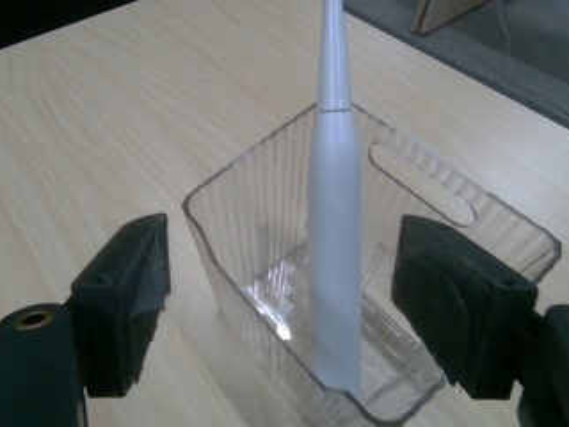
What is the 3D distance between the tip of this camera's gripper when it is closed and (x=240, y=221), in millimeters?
84

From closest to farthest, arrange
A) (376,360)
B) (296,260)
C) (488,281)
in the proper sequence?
(488,281) < (376,360) < (296,260)

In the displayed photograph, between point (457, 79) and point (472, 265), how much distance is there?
0.367 m

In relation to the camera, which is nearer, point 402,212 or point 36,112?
point 402,212

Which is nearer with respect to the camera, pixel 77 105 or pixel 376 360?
pixel 376 360

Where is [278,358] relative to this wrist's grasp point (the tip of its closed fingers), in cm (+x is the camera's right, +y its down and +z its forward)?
(-0.1, 5.6, 5.3)

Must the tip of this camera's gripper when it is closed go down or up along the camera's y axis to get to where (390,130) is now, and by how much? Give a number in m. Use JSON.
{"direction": "up", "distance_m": 0.042}

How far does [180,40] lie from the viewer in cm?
40.8

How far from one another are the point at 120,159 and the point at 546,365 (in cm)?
30.1

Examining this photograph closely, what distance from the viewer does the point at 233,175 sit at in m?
0.167

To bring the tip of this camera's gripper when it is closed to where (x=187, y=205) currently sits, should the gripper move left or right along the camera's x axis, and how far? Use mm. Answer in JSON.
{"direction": "left", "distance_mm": 37}

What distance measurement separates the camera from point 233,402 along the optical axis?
20.7cm

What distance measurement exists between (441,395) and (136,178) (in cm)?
24.8

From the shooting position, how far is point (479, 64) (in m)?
1.672

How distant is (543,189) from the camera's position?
0.313 metres

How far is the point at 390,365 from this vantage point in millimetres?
225

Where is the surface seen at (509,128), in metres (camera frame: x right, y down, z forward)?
(0.193, -0.073, 0.353)

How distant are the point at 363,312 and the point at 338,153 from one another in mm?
115

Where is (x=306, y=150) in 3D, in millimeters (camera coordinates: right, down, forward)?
(11, -32, 198)

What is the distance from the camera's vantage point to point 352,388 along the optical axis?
184 millimetres

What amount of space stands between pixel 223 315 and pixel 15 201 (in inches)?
7.23

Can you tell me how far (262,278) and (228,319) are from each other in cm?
3.8

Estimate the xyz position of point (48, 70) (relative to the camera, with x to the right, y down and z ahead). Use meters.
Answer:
(-0.238, -0.145, 0.368)

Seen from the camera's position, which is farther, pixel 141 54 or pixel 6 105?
pixel 141 54

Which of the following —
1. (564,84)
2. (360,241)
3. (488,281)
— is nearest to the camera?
(488,281)

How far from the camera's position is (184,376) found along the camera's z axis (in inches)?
8.38

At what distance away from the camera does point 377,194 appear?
0.634 feet
